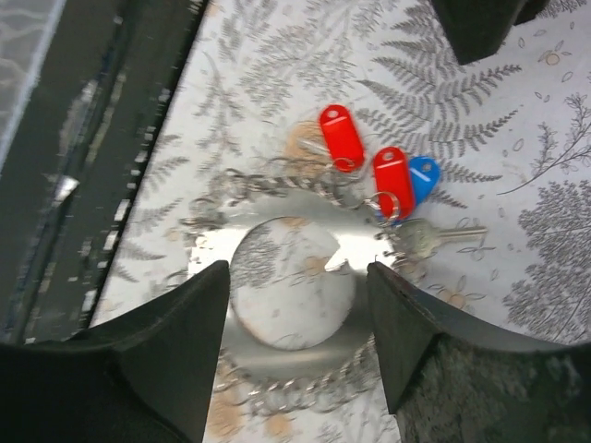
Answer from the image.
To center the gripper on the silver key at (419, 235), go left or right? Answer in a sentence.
The answer is right.
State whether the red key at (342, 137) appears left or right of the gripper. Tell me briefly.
The red key at (342, 137)? right.
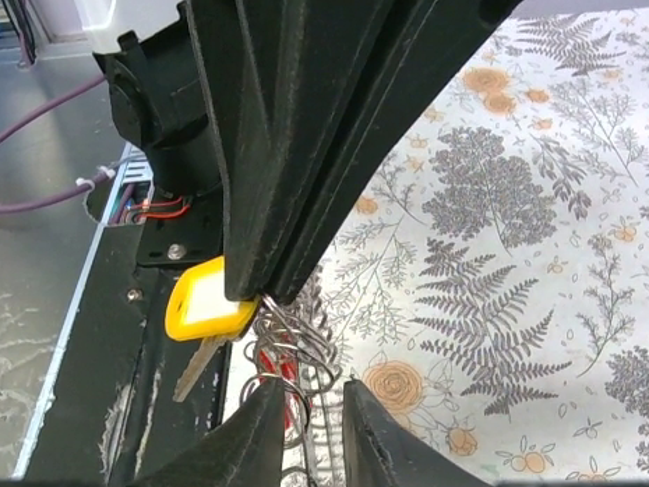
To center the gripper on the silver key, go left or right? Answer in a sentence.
The answer is left.
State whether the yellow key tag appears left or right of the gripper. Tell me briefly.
The yellow key tag? left.
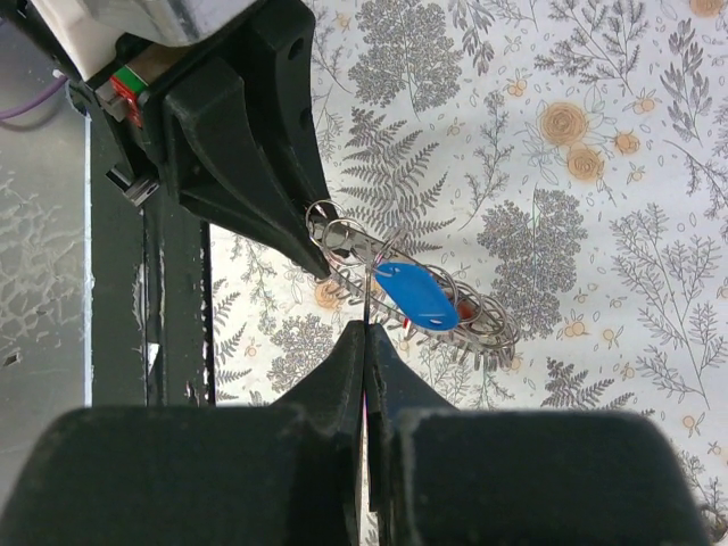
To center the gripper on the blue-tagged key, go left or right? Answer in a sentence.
The answer is right.
